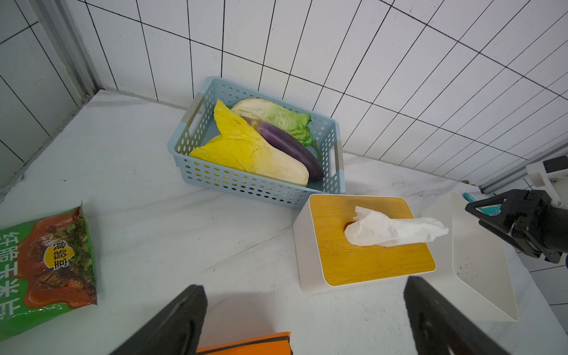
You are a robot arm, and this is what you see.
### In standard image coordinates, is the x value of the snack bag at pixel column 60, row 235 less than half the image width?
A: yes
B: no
A

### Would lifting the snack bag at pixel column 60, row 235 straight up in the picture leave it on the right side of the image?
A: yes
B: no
B

